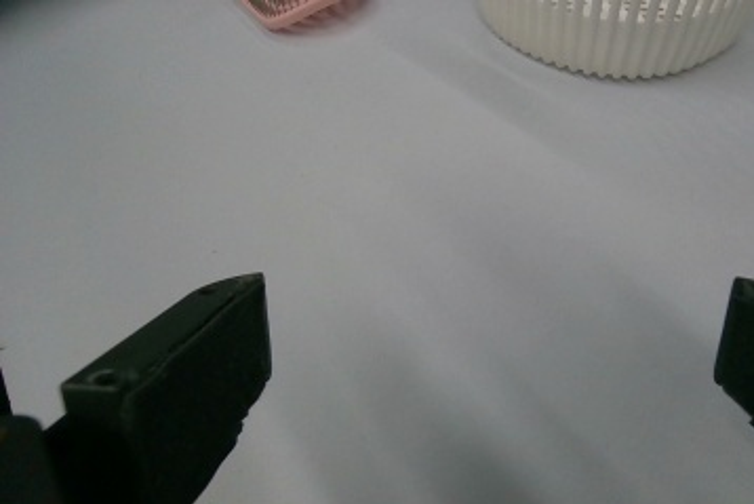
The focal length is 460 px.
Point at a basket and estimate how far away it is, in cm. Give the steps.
Pixel: (620, 34)
Endpoints: (502, 40), (736, 40)
Apparent span = 736 - 502 = 234 px
Physical span ≈ 11.4 cm
Distance from the camera = focal length * physical span / apparent span = 460 * 11.4 / 234 = 22.4 cm
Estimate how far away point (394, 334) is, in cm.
16.0
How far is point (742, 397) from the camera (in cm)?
8.5
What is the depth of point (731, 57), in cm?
22.7
